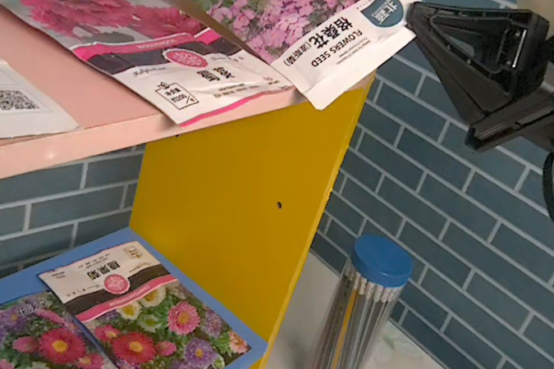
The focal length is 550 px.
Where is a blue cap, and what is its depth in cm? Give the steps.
Pixel: (382, 261)
Edges: (353, 246), (410, 275)
Span in pixels = sqrt((410 - 353)**2 + (275 - 246)**2) = 64 px
True span ~ 6.7 cm
Depth = focal length * true span / span in pixels = 550 * 6.7 / 64 = 57.6 cm
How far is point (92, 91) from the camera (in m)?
0.235
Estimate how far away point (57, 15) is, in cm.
28.7
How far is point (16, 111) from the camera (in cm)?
19.8
